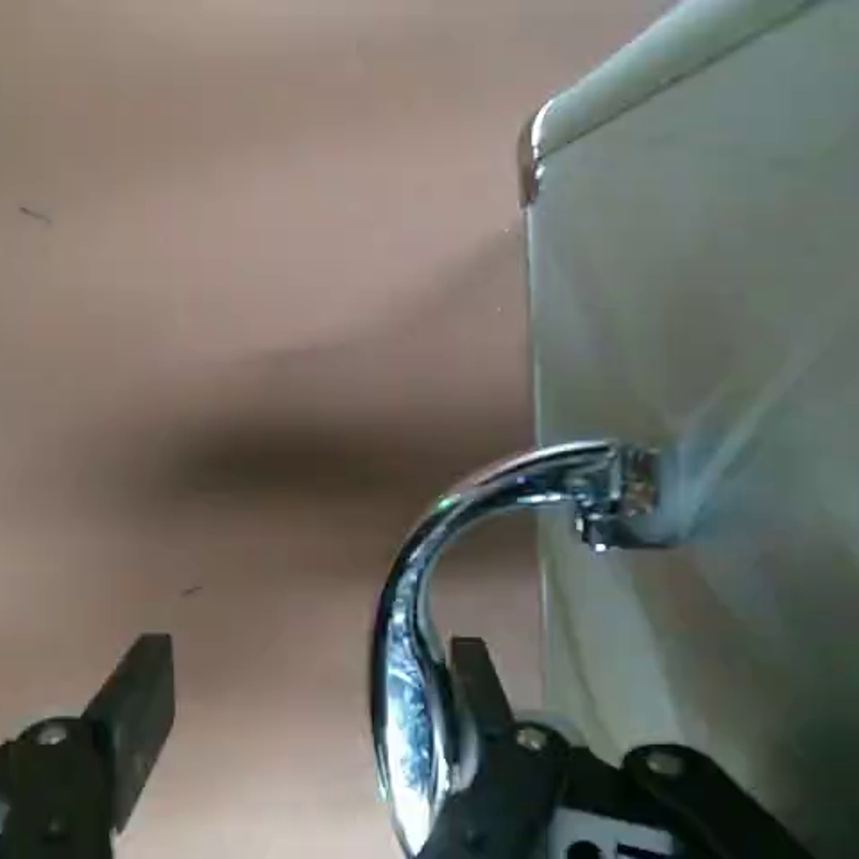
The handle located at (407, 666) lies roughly three centimetres from the fingertips.
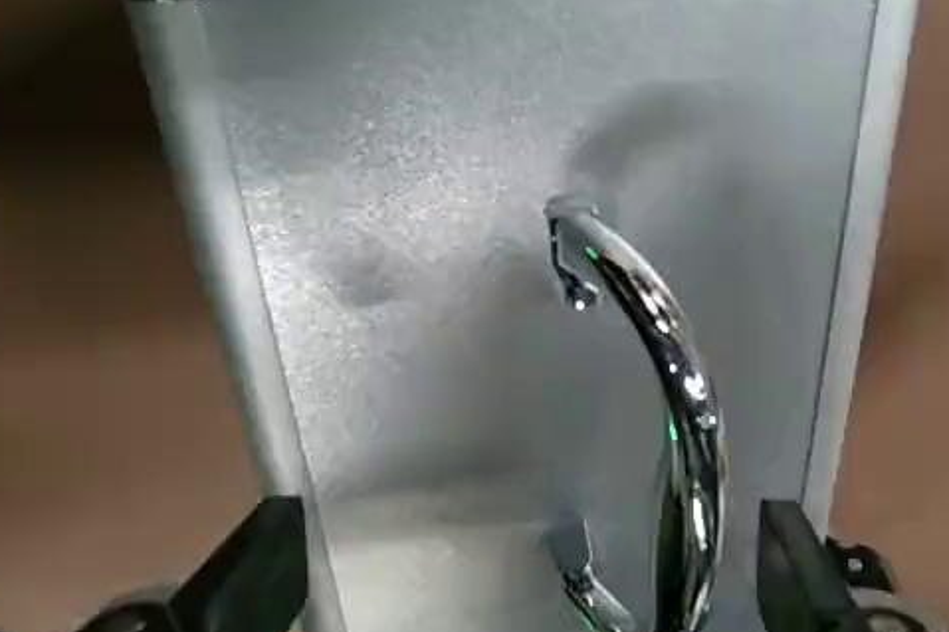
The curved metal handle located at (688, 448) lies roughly three centimetres from the fingertips.
